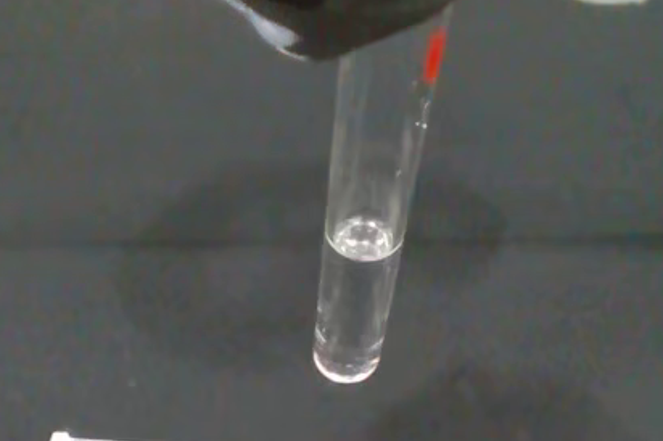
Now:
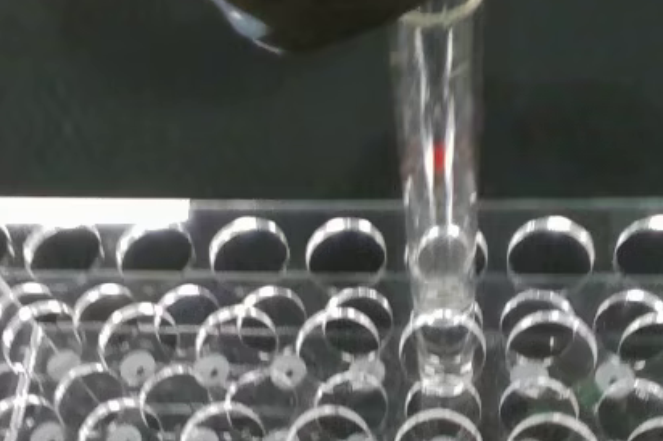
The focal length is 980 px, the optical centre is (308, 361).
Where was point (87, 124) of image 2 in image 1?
[147, 377]
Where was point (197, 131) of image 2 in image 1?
[237, 389]
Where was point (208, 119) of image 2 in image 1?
[246, 381]
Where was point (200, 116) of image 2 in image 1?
[240, 378]
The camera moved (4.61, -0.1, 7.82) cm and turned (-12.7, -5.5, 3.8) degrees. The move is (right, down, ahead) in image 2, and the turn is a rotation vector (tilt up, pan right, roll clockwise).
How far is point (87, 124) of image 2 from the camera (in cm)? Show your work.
Same point in image 1: (147, 377)
Lens distortion: small
With the camera's turn undone = (147, 377) rotated by (12.7, 5.5, -3.8) degrees = (235, 166)
Parallax in x = 235 - 87 = 148 px
Pixels from centre = 235 - 308 = -73 px
Depth = (focal length * move right - pixels from centre * move ahead) / parallax = (980 * 4.61 - (-73) * 7.82) / 148 = (4517.8 - (-570.86)) / 148 = 5088.66 / 148 = 34.4 cm
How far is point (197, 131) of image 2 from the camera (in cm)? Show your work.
Same point in image 1: (237, 389)
Lens distortion: small
With the camera's turn undone = (237, 389) rotated by (12.7, 5.5, -3.8) degrees = (326, 171)
Parallax in x = 326 - 197 = 129 px
Pixels from centre = 326 - 308 = 18 px
Depth = (focal length * move right - pixels from centre * move ahead) / parallax = (980 * 4.61 - 18 * 7.82) / 129 = (4517.8 - 140.76) / 129 = 4377.04 / 129 = 33.9 cm
